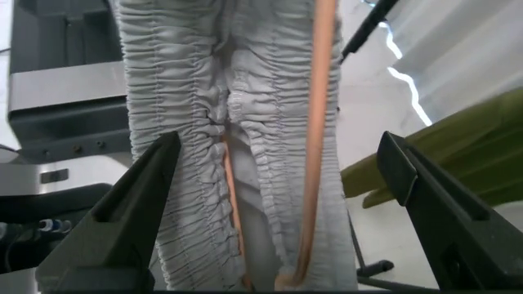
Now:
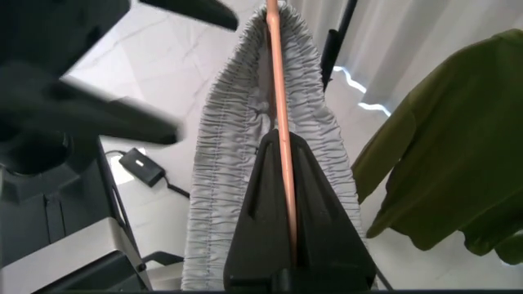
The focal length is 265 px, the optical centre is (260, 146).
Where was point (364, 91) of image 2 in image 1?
[399, 56]
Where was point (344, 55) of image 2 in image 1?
[395, 13]
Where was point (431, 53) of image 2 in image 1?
[490, 34]
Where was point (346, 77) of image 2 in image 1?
[388, 37]
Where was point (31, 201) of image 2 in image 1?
[50, 16]
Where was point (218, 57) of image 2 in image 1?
out of view
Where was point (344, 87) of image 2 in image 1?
[381, 48]
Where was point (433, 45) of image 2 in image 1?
[497, 25]
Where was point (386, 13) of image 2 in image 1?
out of view
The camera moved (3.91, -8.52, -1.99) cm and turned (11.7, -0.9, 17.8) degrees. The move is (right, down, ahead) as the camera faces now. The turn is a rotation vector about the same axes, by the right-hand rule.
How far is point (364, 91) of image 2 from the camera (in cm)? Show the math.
Match in image 1: (399, 56)
Lens distortion: small
Without the rotation = (399, 56) rotated by (-11.7, 0.9, -17.8) degrees = (371, 76)
Shift in y = 76 - 91 = -15 px
Pixels from centre = 76 - 146 = -70 px
Depth = (focal length * move down - pixels from centre * move ahead) / shift = (265 * (-8.52) - (-70) * (-1.99)) / (-15) = (-2257.8 - 139.3) / (-15) = -2397.1 / (-15) = 159.8 cm
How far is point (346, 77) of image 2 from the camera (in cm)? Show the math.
Match in image 1: (388, 37)
Lens distortion: small
Without the rotation = (388, 37) rotated by (-11.7, 0.9, -17.8) degrees = (355, 63)
Shift in y = 63 - 77 = -14 px
Pixels from centre = 63 - 146 = -83 px
Depth = (focal length * move down - pixels from centre * move ahead) / shift = (265 * (-8.52) - (-83) * (-1.99)) / (-14) = (-2257.8 - 165.17) / (-14) = -2422.97 / (-14) = 173.1 cm
